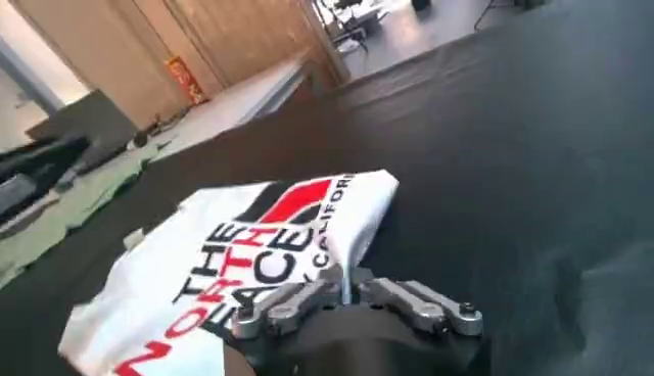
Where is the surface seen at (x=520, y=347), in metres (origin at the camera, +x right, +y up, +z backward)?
(0.085, -0.069, -0.147)

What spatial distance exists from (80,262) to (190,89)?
102.2 cm

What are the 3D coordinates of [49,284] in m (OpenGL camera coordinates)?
(-0.465, -0.152, -0.546)

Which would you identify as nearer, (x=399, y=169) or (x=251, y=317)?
(x=251, y=317)

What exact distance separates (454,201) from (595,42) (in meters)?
0.230

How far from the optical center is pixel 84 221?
2.545ft

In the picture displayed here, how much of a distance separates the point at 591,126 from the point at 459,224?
0.396ft

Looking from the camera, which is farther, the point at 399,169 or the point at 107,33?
the point at 107,33

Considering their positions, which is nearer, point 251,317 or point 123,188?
point 251,317

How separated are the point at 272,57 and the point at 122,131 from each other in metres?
0.743

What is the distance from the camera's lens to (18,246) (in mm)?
869

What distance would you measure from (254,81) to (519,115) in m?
1.079

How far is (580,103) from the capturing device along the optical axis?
0.841 feet

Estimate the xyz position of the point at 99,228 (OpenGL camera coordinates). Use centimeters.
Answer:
(-46.9, -7.2, -67.3)

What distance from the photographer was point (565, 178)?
21.1cm

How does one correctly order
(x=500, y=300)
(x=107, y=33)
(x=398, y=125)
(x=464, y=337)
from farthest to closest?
(x=107, y=33)
(x=398, y=125)
(x=500, y=300)
(x=464, y=337)

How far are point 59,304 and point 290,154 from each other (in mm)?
388

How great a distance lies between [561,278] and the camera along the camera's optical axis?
0.162 metres

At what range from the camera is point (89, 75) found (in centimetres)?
171.1

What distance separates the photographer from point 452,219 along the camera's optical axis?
0.229 metres

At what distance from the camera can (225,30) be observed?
4.493 feet

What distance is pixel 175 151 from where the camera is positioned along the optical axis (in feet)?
2.943

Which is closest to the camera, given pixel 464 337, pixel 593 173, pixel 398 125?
pixel 464 337
